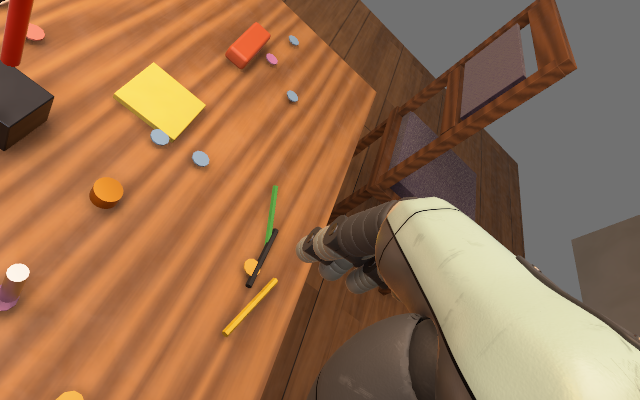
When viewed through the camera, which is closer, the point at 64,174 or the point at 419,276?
the point at 419,276

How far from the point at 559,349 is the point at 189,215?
0.677 meters

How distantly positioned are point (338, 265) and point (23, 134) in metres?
0.564

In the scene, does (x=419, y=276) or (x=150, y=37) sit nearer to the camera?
(x=419, y=276)

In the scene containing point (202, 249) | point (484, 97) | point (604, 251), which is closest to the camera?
point (202, 249)

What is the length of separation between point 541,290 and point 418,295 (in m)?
0.027

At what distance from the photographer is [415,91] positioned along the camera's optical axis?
3274 mm

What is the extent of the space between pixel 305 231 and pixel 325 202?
0.104 metres

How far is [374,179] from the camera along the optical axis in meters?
1.560

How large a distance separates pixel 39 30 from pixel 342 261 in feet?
2.310

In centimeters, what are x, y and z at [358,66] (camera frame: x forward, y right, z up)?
(287.6, 26.3, 91.2)

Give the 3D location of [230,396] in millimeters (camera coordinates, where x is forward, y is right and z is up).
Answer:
(608, -129, -284)

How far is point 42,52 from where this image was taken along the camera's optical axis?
66.3cm

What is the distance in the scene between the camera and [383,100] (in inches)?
113.50

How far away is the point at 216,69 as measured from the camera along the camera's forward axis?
2.932 ft

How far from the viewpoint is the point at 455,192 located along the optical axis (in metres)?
1.783

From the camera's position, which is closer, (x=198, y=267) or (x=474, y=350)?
(x=474, y=350)

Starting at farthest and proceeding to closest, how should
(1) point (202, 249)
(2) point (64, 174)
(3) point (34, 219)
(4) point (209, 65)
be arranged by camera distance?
(4) point (209, 65)
(1) point (202, 249)
(2) point (64, 174)
(3) point (34, 219)

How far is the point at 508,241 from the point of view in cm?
312.2

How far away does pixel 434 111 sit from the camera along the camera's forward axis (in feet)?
10.926

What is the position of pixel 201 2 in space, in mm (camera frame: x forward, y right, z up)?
(961, -271, 451)

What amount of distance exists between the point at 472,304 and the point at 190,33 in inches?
37.00

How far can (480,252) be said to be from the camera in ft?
0.341
